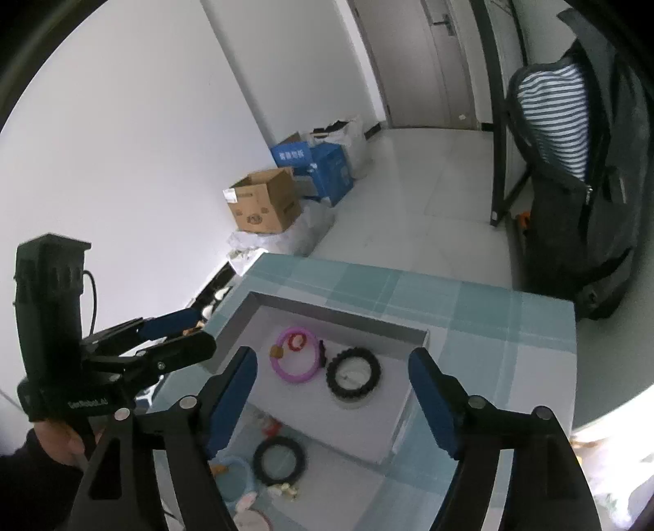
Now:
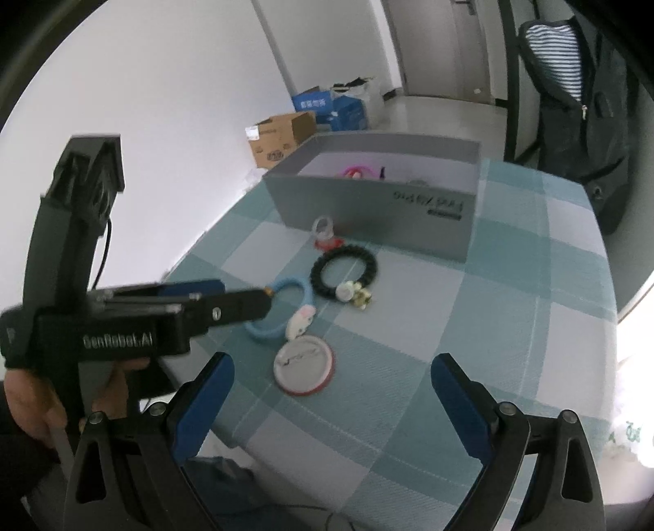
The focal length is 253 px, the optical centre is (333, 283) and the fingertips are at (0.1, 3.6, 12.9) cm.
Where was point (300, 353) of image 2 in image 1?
[248, 522]
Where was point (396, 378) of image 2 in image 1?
out of view
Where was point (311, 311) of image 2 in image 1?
[253, 496]
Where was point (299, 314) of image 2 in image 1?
[243, 500]
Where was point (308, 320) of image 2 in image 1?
[251, 501]
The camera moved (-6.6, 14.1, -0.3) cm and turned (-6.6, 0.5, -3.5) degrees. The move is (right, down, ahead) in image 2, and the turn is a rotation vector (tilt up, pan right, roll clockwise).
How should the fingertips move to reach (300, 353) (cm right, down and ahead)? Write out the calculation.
Match in image 1: (248, 522)
Lens distortion: too large to triangulate
Depth: about 16.1 cm
Right of the camera: about -2.2 cm
Down from the camera: about 4.6 cm
From the fingertips = (right, down, depth) - fingertips = (-2.2, 4.6, 16.1) - (0.1, 3.6, 12.9) = (-2.3, 1.0, 3.2) cm
Between the fingers? no
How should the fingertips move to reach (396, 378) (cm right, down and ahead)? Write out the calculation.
Match in image 1: out of view, so can't triangulate
Depth: about 13.8 cm
Right of the camera: about 3.7 cm
Down from the camera: about 5.5 cm
From the fingertips = (right, down, depth) - fingertips = (3.7, 5.5, 13.8) - (0.1, 3.6, 12.9) = (3.6, 1.9, 0.9) cm
Between the fingers? no
